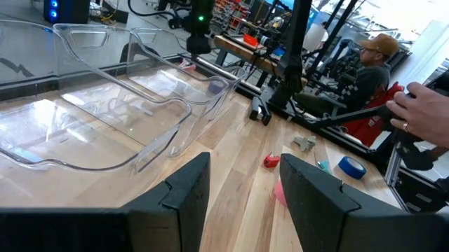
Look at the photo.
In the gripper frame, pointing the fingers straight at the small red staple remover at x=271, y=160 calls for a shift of 7.9 cm to the right and 15.8 cm down.
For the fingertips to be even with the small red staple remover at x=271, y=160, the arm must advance 30.4 cm.
